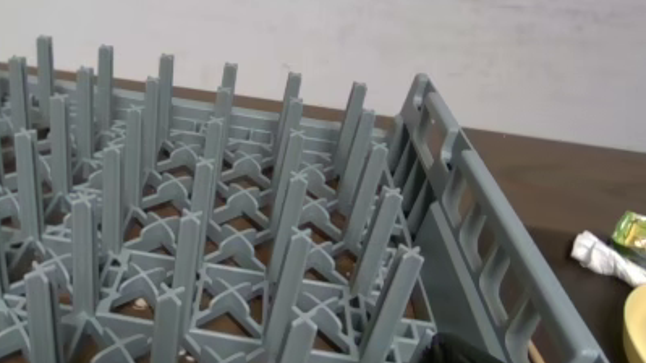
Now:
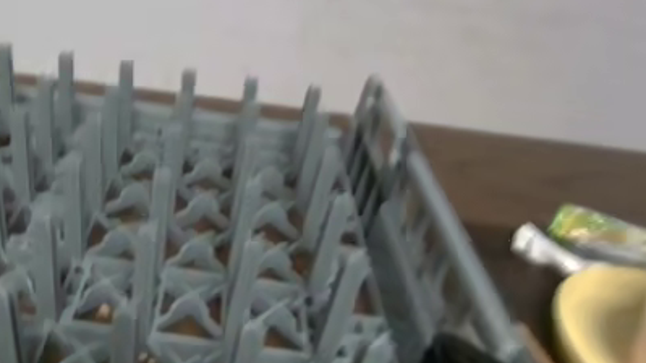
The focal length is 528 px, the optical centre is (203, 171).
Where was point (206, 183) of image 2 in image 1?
[245, 181]
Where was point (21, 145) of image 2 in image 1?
[61, 136]
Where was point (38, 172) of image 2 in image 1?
[75, 165]
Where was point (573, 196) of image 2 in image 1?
[636, 206]
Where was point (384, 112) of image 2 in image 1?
[433, 109]
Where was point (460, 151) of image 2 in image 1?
[509, 156]
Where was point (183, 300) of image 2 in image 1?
[223, 296]
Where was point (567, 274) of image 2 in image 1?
[634, 285]
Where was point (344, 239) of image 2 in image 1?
[392, 238]
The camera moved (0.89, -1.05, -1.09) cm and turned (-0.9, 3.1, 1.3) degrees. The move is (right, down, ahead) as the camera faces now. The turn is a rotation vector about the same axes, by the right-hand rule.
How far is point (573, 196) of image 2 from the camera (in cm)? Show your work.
Same point in image 1: (636, 206)
Lens distortion: too large to triangulate
Estimated depth: about 52.5 cm
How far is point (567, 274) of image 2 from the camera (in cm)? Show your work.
Same point in image 1: (634, 285)
Lens distortion: too large to triangulate
Estimated depth: about 40.9 cm
